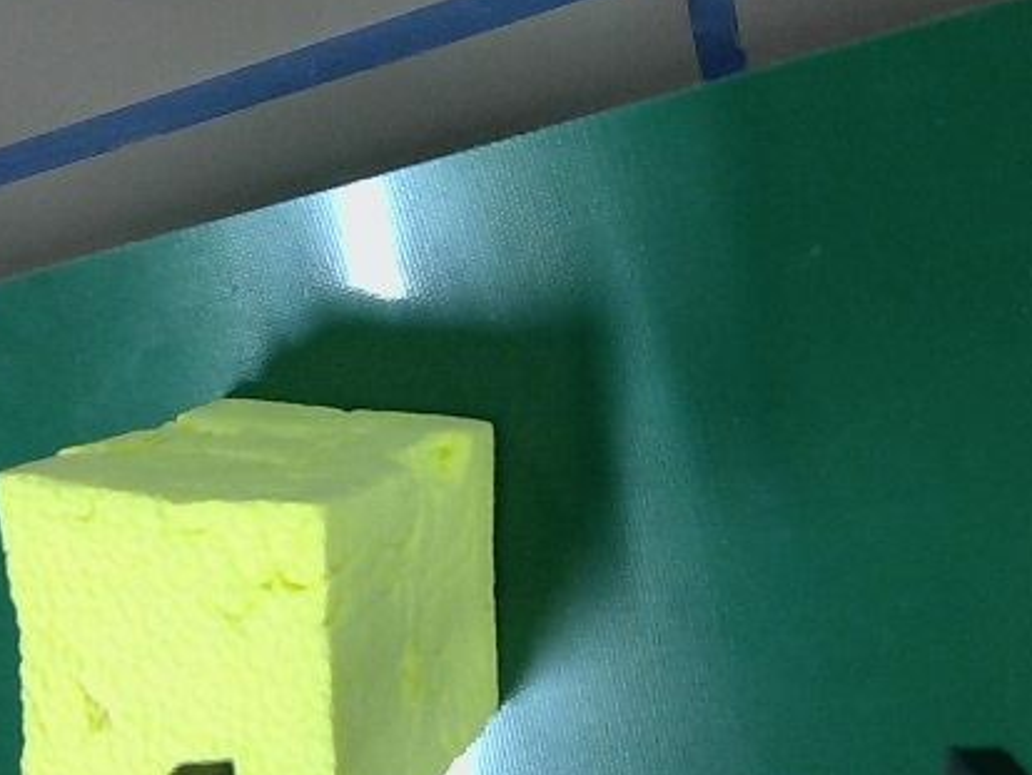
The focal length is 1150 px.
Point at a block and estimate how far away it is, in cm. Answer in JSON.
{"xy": [253, 674], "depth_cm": 17.5}
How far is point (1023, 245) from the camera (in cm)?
17.9
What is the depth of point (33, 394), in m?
0.249
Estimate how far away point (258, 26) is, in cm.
29.6
